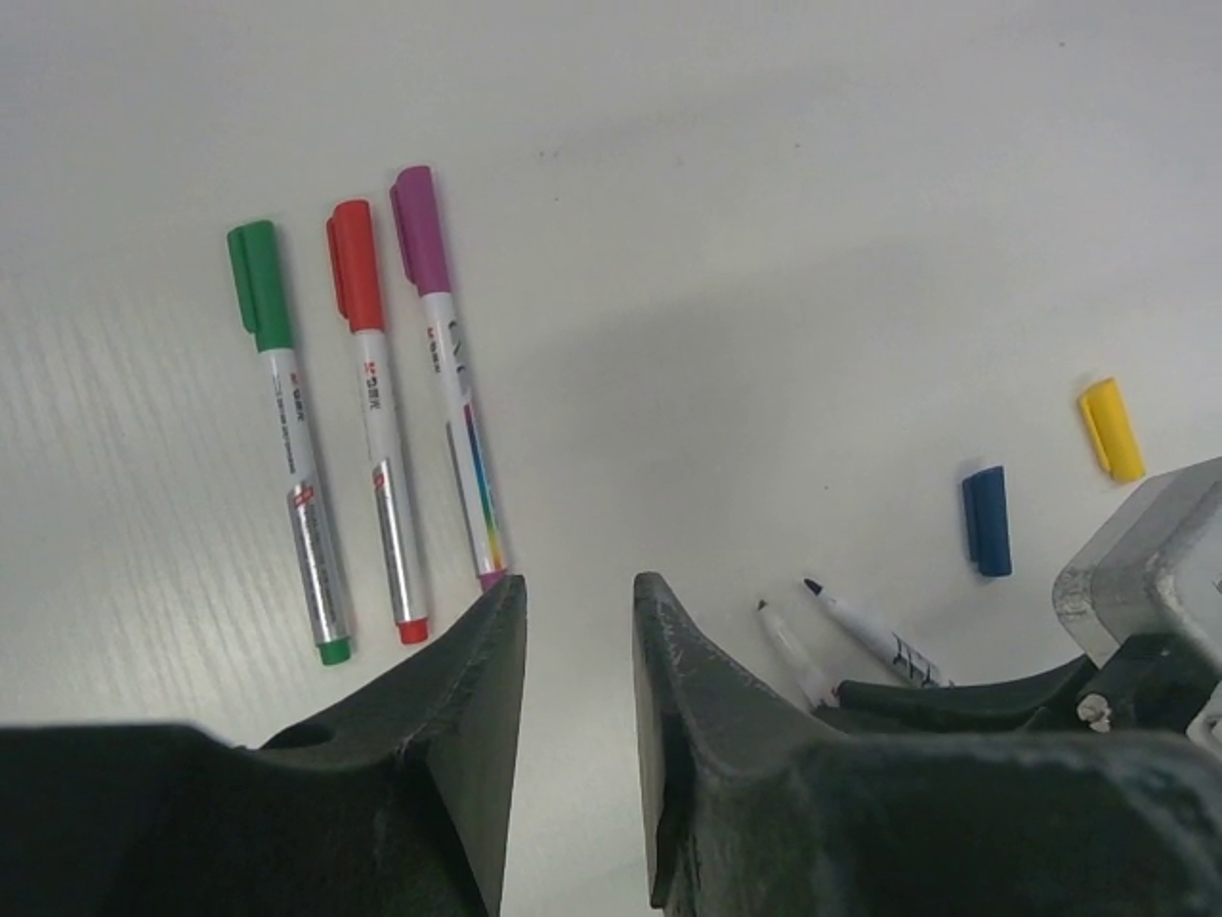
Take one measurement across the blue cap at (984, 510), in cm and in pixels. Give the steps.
Real size ≈ 4.1 cm
Endpoints: (982, 471), (990, 578)
Apparent size = sqrt((990 - 982)^2 + (578 - 471)^2) = 107 px
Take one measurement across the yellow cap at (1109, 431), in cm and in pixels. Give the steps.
Real size ≈ 4.2 cm
Endpoints: (1093, 382), (1126, 481)
Apparent size = sqrt((1126 - 1093)^2 + (481 - 382)^2) = 104 px
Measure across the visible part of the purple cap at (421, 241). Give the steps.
Real size ≈ 4.1 cm
Endpoints: (409, 169), (430, 293)
Apparent size = sqrt((430 - 409)^2 + (293 - 169)^2) = 126 px
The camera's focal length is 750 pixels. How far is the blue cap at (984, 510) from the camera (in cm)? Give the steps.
Distance = focal length * real size / apparent size = 750 * 4.1 / 107 = 28.7 cm
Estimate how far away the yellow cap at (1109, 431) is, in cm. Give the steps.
Distance = focal length * real size / apparent size = 750 * 4.2 / 104 = 30.3 cm
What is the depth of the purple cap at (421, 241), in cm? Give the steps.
Distance = focal length * real size / apparent size = 750 * 4.1 / 126 = 24.4 cm
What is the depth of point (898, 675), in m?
0.276
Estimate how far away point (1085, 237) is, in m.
0.304
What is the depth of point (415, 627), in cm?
23.6
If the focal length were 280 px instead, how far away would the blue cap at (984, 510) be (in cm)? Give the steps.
Distance = focal length * real size / apparent size = 280 * 4.1 / 107 = 10.7 cm
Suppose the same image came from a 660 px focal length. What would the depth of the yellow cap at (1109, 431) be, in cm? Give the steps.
Distance = focal length * real size / apparent size = 660 * 4.2 / 104 = 26.7 cm
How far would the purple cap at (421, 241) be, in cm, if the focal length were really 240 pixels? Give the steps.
Distance = focal length * real size / apparent size = 240 * 4.1 / 126 = 7.8 cm
